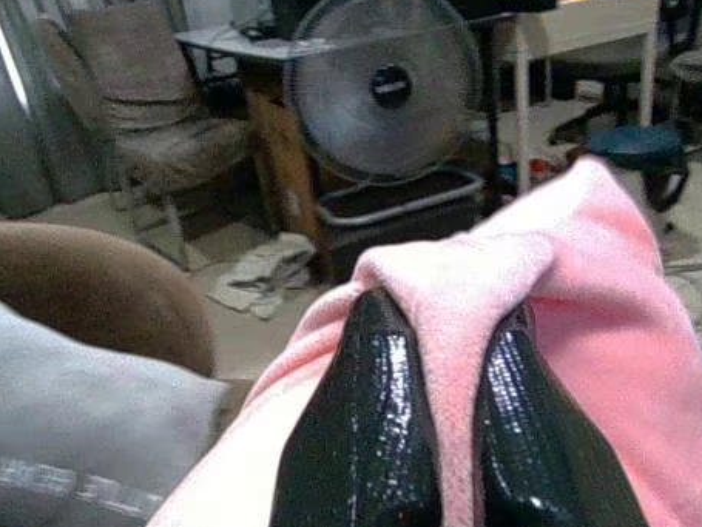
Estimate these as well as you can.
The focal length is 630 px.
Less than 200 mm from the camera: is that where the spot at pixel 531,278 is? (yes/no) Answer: Yes
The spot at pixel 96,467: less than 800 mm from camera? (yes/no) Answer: Yes
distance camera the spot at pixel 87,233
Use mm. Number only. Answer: 861
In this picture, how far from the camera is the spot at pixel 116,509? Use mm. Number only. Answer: 606
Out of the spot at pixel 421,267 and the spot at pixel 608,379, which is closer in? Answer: spot at pixel 421,267
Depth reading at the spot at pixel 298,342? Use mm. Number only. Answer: 141
